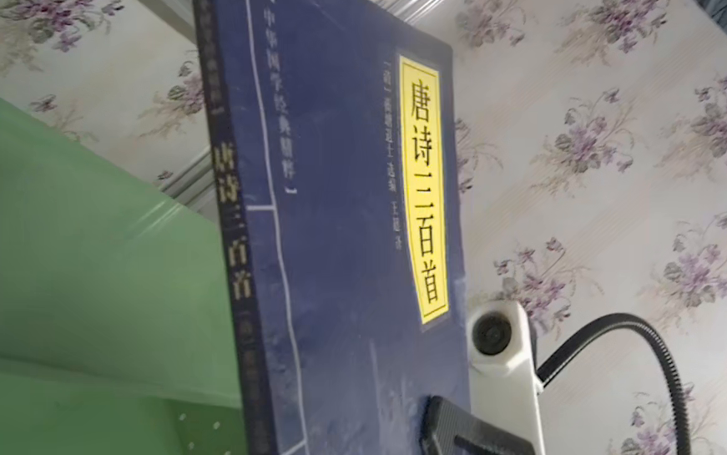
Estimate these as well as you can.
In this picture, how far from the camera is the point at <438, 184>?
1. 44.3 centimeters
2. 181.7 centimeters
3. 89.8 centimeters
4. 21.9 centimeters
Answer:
4
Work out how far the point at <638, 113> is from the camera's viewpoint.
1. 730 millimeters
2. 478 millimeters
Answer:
1
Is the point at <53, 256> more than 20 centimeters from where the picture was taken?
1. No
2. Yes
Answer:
2
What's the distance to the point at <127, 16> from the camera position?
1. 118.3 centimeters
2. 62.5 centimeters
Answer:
2
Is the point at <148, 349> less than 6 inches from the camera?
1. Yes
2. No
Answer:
2
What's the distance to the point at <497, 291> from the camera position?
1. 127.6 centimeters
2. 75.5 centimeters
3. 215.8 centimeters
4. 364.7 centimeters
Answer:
2
